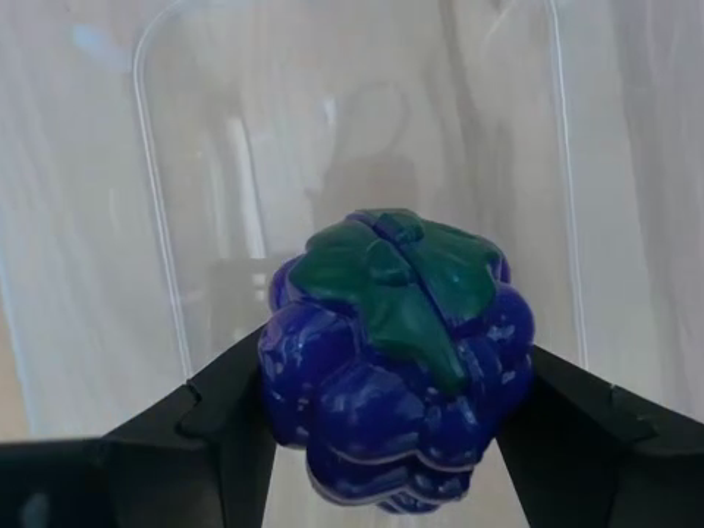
> What distance separates pixel (153, 159) from the camera (mm)?
About 138 mm
> Work out whether pixel (609, 288) or pixel (506, 436) is the more distant one.
Pixel (609, 288)
> how far away is pixel (643, 119) from the camera in this shot
I need it in mm.
About 135 mm
> Estimate depth: pixel (497, 380). I need it in mm.
About 72 mm
> From the camera, how far is pixel (487, 216) (mm)?
About 139 mm
